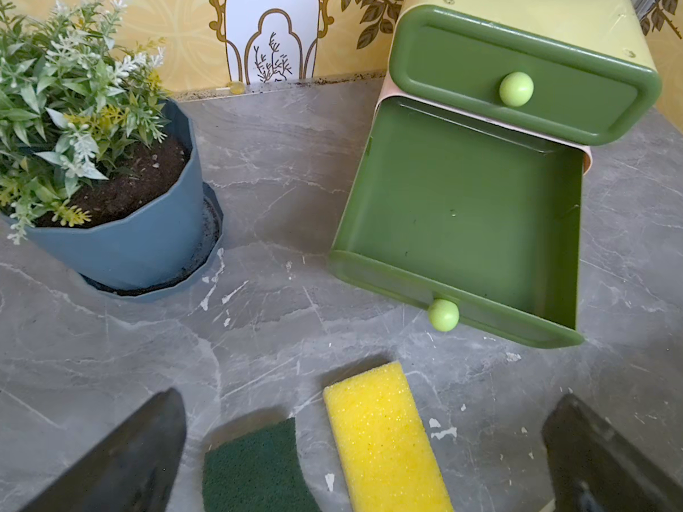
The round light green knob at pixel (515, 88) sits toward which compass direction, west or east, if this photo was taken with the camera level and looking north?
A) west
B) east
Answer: B
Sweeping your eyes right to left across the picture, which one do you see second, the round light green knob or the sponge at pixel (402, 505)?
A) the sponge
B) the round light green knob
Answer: A
